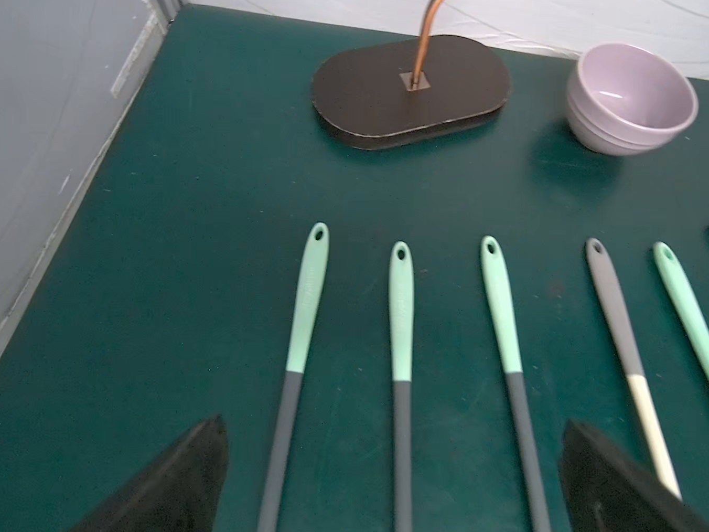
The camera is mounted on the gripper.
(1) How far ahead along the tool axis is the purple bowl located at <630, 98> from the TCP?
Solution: 32.3 cm.
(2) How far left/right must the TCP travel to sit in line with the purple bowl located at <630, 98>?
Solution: 24.4 cm right.
